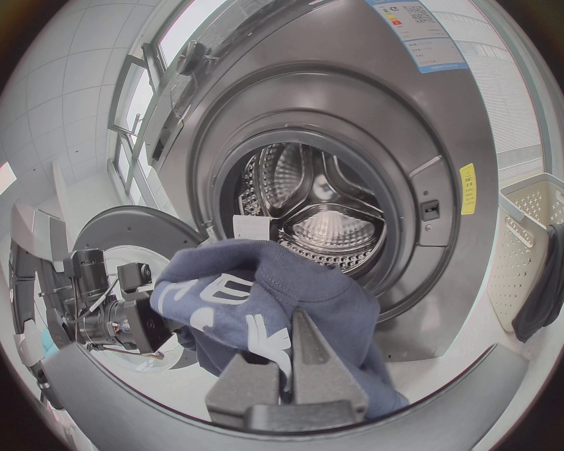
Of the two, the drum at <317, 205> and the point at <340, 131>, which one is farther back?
That's the drum at <317, 205>.
